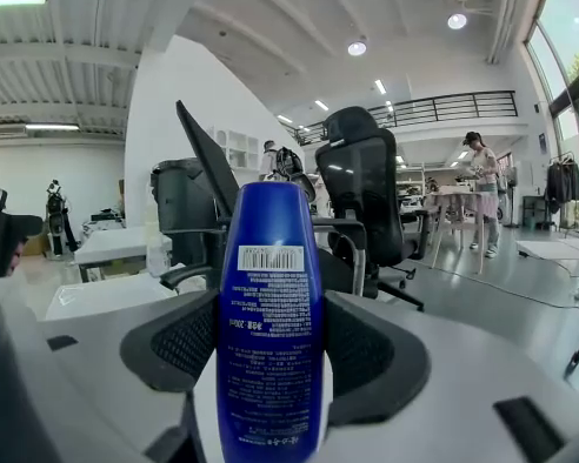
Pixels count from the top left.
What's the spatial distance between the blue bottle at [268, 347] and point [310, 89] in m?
7.80 metres

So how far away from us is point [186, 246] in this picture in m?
1.27 metres

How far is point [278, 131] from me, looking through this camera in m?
3.74 metres

